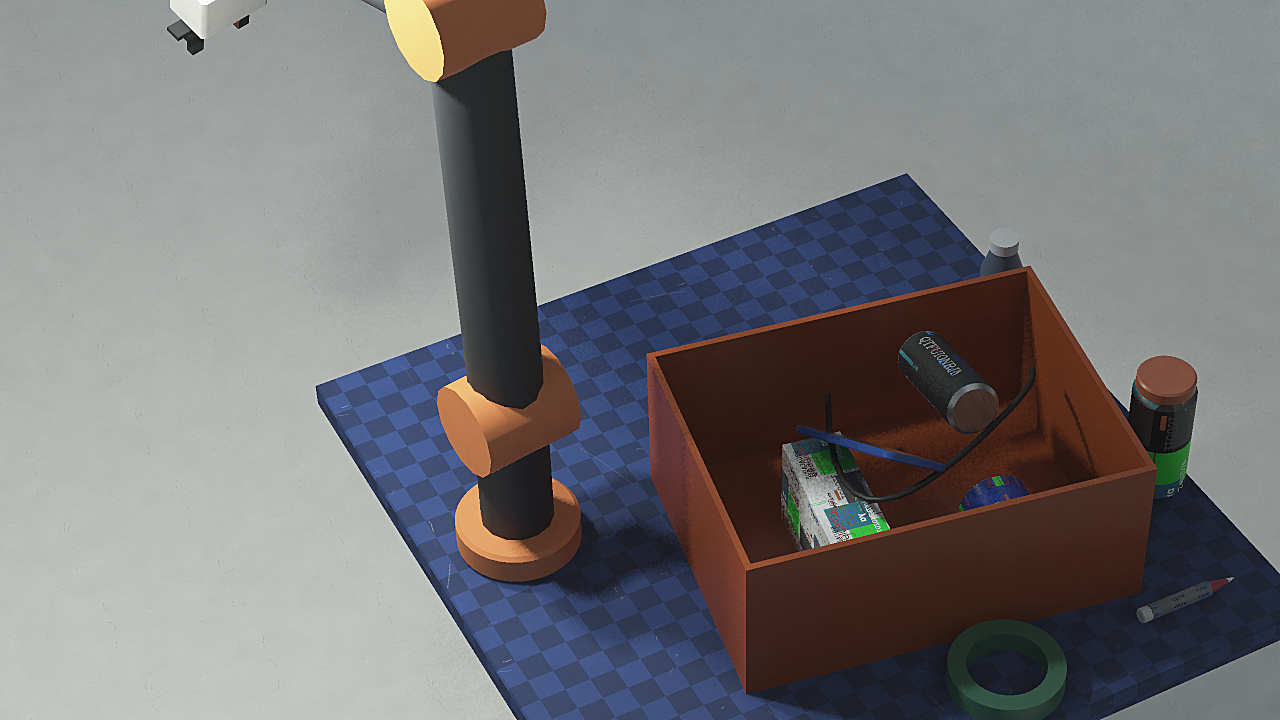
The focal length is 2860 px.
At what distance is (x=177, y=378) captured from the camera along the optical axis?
4.318 m

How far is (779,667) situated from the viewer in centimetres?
266.5

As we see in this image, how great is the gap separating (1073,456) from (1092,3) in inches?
88.91

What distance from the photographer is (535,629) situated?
8.997 feet

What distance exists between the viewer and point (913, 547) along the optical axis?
2.609m

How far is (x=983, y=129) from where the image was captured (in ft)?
15.427

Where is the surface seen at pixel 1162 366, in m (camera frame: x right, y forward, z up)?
(0.506, 2.775, -0.006)

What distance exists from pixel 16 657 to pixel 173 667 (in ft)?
0.720

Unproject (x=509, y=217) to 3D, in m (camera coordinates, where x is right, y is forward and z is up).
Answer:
(-0.115, 2.521, 0.125)

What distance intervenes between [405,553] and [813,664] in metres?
1.451

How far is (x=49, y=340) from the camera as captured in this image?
4388mm

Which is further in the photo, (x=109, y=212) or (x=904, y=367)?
(x=109, y=212)

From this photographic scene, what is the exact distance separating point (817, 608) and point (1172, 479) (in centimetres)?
42.8

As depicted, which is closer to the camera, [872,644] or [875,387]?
[872,644]

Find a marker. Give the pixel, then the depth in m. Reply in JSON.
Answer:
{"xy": [1180, 599], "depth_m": 2.730}

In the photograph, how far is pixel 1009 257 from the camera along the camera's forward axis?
2929mm

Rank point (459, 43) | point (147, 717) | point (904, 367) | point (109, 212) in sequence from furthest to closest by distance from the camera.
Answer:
point (109, 212), point (147, 717), point (904, 367), point (459, 43)

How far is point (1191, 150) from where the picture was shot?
464.8cm
